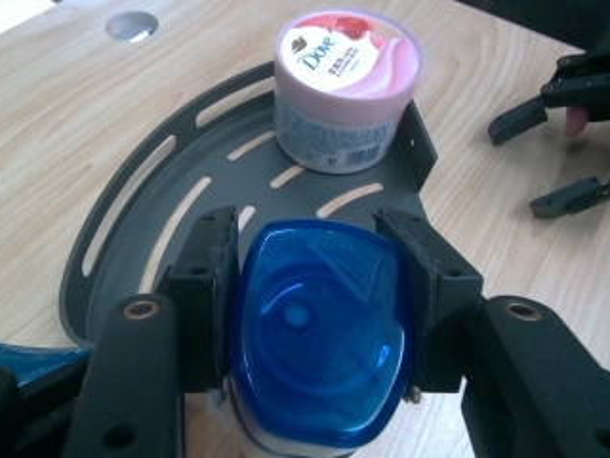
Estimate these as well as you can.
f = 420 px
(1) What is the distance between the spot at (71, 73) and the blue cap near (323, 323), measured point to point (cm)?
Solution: 36
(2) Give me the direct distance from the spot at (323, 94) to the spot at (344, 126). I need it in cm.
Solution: 3
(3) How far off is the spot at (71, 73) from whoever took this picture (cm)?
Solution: 34
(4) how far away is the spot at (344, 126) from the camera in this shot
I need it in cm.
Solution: 26
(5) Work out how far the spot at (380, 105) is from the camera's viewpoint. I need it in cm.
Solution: 25
